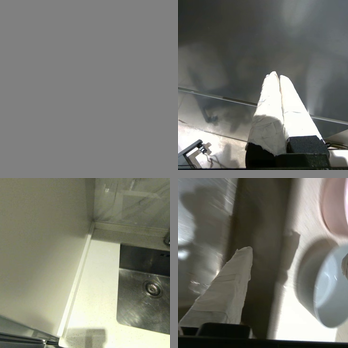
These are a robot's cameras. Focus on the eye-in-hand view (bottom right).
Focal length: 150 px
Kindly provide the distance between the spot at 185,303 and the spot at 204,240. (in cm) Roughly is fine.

14 cm.

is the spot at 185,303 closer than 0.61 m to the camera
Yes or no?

Yes.

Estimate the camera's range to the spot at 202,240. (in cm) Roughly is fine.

36 cm.

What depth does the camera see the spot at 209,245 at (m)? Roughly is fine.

0.37 m.

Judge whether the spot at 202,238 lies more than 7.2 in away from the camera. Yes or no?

Yes.

